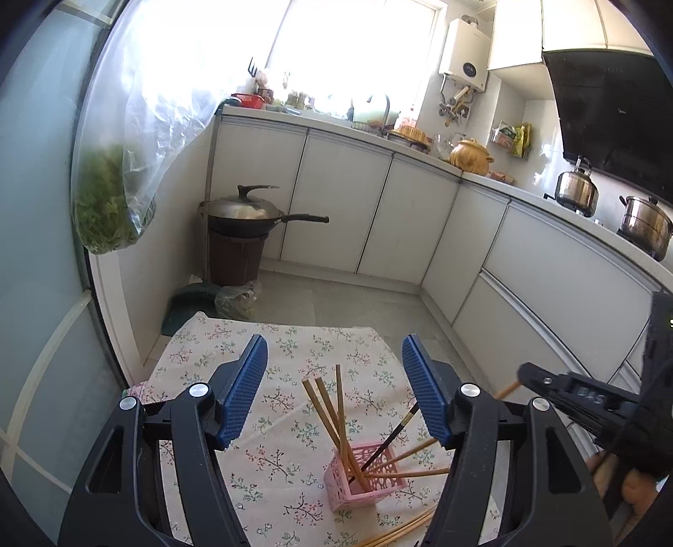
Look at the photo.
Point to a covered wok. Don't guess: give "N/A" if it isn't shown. column 248, row 212
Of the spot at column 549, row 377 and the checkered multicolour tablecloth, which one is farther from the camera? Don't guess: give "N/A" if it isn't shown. N/A
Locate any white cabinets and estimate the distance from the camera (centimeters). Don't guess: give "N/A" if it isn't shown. column 378, row 219, 123.2 cm
